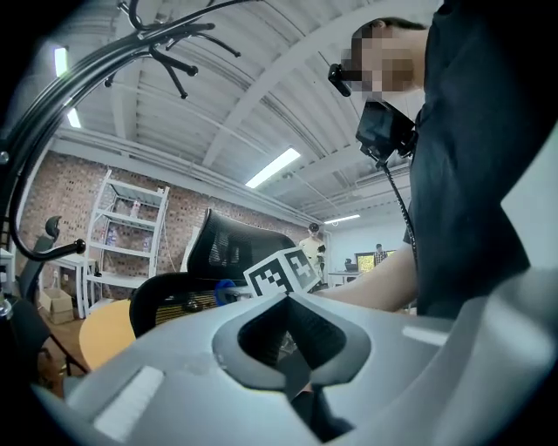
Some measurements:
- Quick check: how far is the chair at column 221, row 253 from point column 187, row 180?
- 2.9 m.
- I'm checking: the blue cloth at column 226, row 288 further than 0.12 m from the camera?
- Yep.
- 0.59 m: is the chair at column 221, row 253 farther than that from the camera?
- Nope.
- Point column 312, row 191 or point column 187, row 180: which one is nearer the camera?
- Point column 187, row 180.
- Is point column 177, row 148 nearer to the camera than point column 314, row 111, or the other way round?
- Point column 314, row 111.
